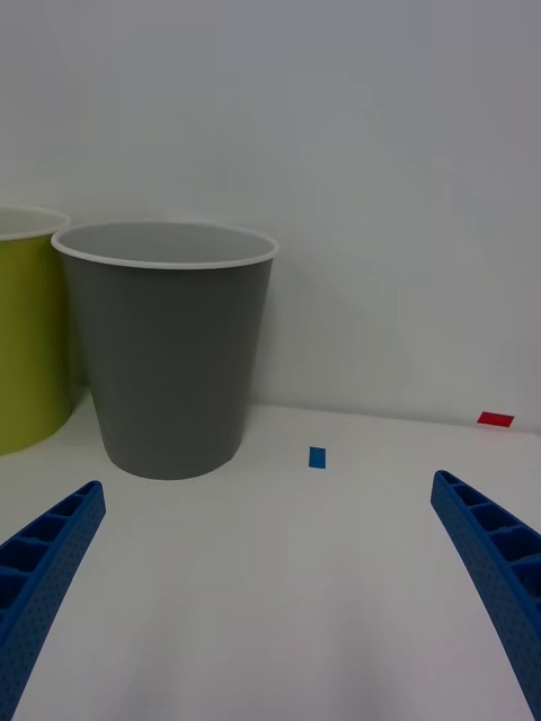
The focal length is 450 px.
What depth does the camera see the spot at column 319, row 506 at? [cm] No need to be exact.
From the look of it, the spot at column 319, row 506 is 44 centimeters from the camera.
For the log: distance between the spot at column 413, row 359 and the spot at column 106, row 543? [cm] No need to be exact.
The direct distance between the spot at column 413, row 359 and the spot at column 106, row 543 works out to 41 centimeters.
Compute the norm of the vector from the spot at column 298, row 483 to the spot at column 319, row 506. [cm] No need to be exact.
Straight-line distance, the spot at column 298, row 483 to the spot at column 319, row 506: 4 centimeters.
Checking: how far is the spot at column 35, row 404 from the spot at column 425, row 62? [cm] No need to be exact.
In the real scene, the spot at column 35, row 404 and the spot at column 425, row 62 are separated by 53 centimeters, point to point.
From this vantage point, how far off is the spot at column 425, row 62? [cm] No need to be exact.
The spot at column 425, row 62 appears at a camera distance of 43 centimeters.
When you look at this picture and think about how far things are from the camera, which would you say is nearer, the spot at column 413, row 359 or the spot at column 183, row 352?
Of the spot at column 413, row 359 and the spot at column 183, row 352, nearest the camera position is the spot at column 183, row 352.
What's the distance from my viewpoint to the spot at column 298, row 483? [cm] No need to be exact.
The spot at column 298, row 483 is at a depth of 46 centimeters.
